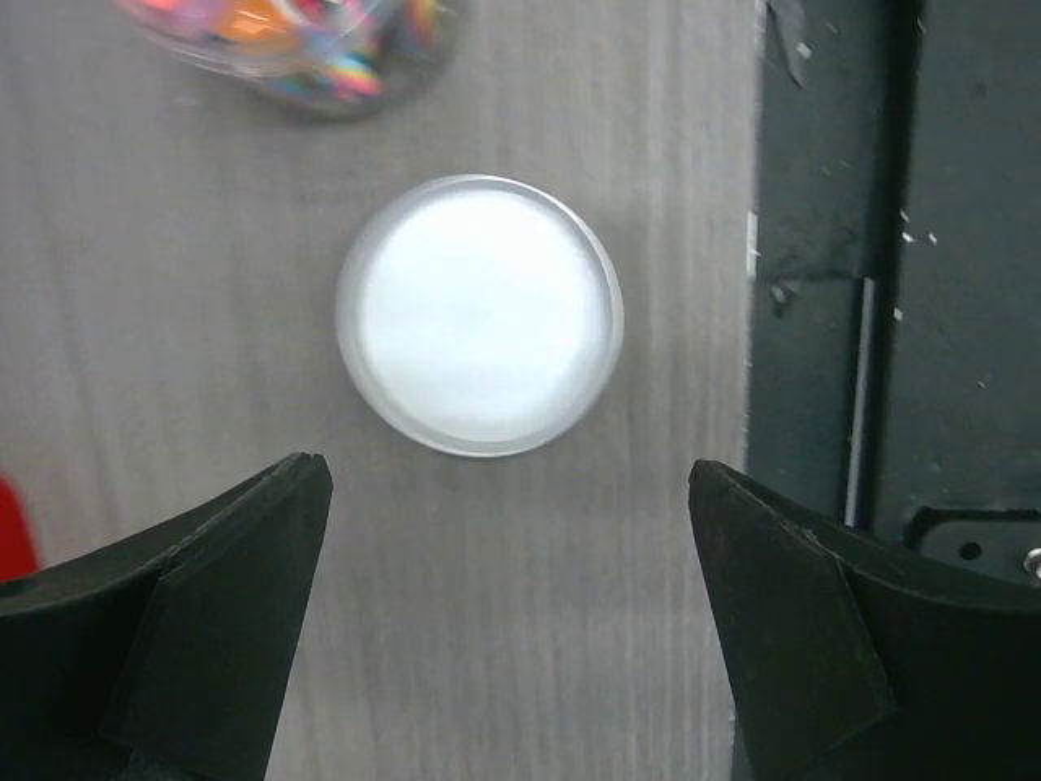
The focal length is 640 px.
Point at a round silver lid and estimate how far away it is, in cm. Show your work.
Pixel: (479, 296)
Opposite edges: (337, 316), (622, 316)
Size in pixels = 622 - 337 = 285 px
Physical size: about 9.2 cm
Distance = focal length * physical size / size in pixels = 640 * 9.2 / 285 = 20.7 cm
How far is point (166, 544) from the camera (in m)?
0.091
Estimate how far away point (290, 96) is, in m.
0.184
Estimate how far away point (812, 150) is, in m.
0.194
